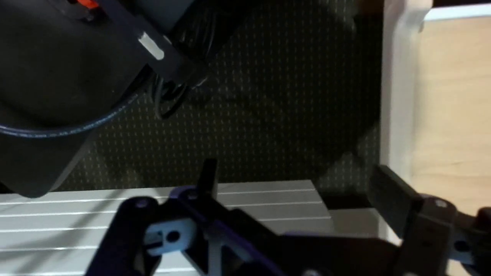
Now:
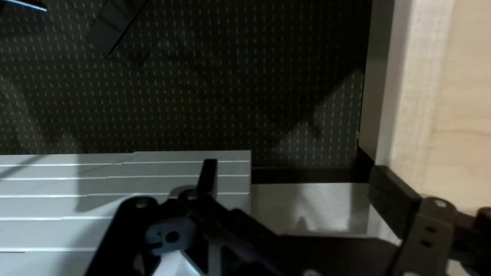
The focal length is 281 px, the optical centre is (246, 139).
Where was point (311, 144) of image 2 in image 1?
[356, 172]
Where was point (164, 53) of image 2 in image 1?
[223, 97]
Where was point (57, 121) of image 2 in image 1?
[123, 158]
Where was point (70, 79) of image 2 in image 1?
[137, 121]
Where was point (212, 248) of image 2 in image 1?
on the gripper
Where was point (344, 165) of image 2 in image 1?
hidden
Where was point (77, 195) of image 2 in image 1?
hidden
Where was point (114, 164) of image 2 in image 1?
hidden
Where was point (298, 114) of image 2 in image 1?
[342, 146]
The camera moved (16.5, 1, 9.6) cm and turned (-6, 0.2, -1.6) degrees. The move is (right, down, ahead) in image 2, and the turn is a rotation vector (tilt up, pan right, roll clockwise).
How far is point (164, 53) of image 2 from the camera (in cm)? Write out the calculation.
In image 1: (223, 97)
Lens distortion: small
Corrected for the turn = (223, 97) rotated by (6, -0.2, 1.6) degrees = (223, 66)
Shift in x = 223 − 164 = 59 px
Pixels from centre = 223 − 246 = -23 px
Depth = (focal length × move right − pixels from centre × move ahead) ÷ shift = (281 × 16.5 − (-23) × 9.6) ÷ 59 = (4636.5 − (-220.8)) ÷ 59 = 4857.3 ÷ 59 = 82.3 cm
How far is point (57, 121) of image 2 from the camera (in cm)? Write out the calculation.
In image 1: (123, 158)
Lens distortion: small
Corrected for the turn = (123, 158) rotated by (6, -0.2, 1.6) degrees = (122, 125)
Shift in x = 122 − 57 = 65 px
Pixels from centre = 122 − 246 = -124 px
Depth = (focal length × move right − pixels from centre × move ahead) ÷ shift = (281 × 16.5 − (-124) × 9.6) ÷ 65 = (4636.5 − (-1190.4)) ÷ 65 = 5826.9 ÷ 65 = 89.6 cm
